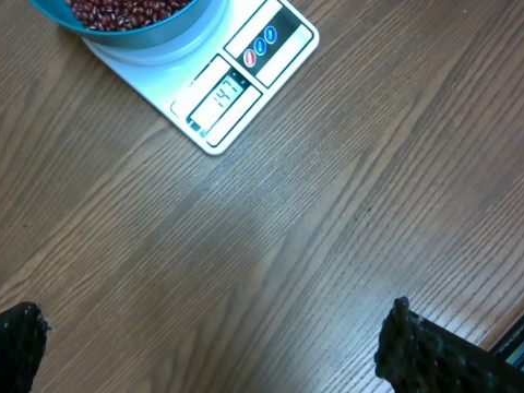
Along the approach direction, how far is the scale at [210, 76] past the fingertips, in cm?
Roughly 26.6 centimeters ahead of the tips.
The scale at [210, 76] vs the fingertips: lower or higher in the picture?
In the picture, the scale at [210, 76] appears higher than the fingertips.
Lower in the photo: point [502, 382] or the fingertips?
Point [502, 382] is lower in the photo.
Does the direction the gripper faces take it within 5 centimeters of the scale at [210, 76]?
Yes
